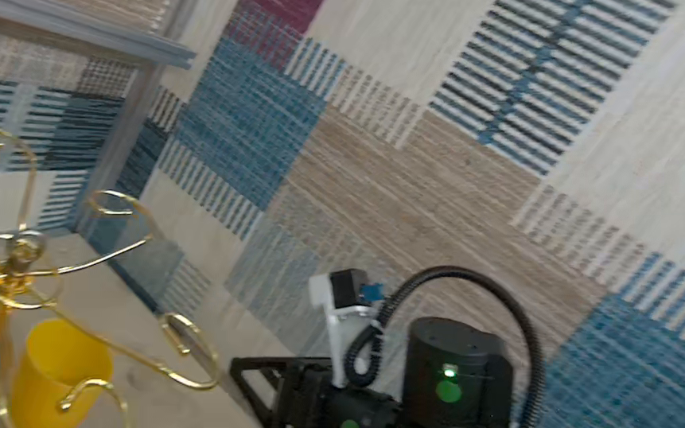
Estimate the distance that separates point 263,134 and point 332,29.
A. 309 millimetres
B. 181 millimetres
B.
I want to know how far point 80,103 is from point 585,101.
A. 428 millimetres
B. 696 millimetres
B.
How far away from the viewer does point 166,247 sit?
A. 1427 millimetres
B. 915 millimetres
C. 376 millimetres
D. 587 millimetres
B.
Distance of point 103,68 from the lens?
A. 1873 millimetres
B. 507 millimetres
C. 784 millimetres
D. 1212 millimetres
C.
Seen from the camera, which is farther off, point 585,101 or point 263,134?
A. point 585,101
B. point 263,134
B.
What is the direct line distance between point 103,68 and point 166,247?
A. 313 millimetres
B. 1030 millimetres
C. 568 millimetres
D. 173 millimetres
A.
